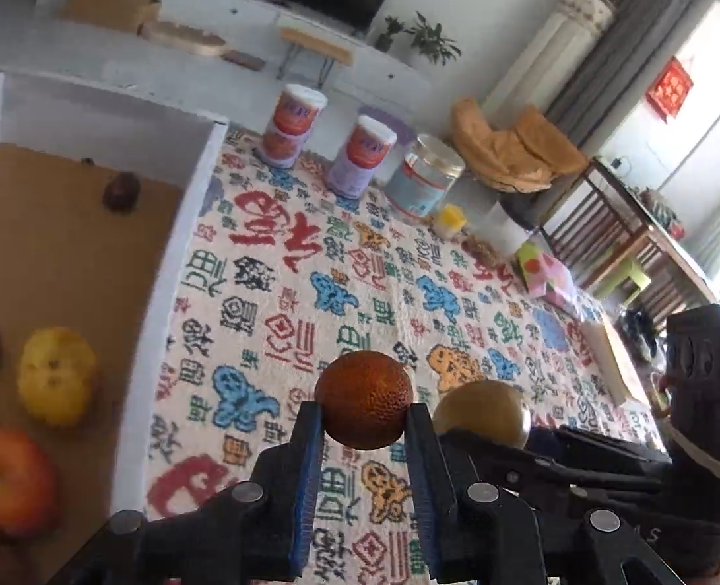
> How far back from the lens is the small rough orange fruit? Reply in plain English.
4.8 in from the camera.
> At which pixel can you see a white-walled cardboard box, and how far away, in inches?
(198, 183), 12.3 in
